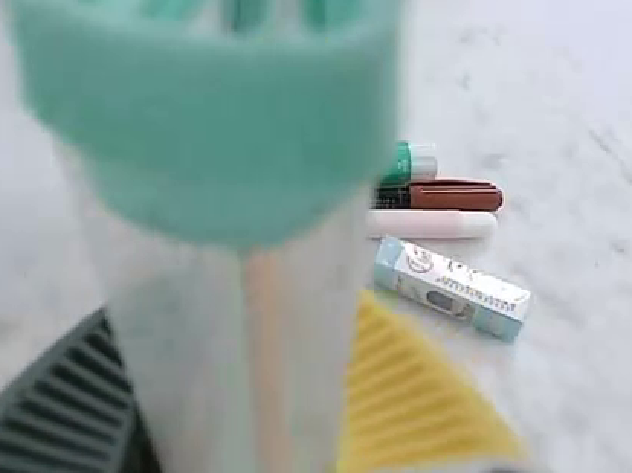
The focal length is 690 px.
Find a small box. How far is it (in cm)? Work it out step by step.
Location: (474, 296)
Edge pixels: (376, 255), (524, 319)
Size in the image = √((524 - 376)² + (319 - 255)²) = 161 px
True size ≈ 6.0 cm
Depth = focal length × true size / size in the image = 690 × 6.0 / 161 = 25.7 cm
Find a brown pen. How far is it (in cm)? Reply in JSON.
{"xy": [443, 193], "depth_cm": 31.2}
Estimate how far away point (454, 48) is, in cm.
40.1
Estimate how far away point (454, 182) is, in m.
0.319
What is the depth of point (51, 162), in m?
0.346
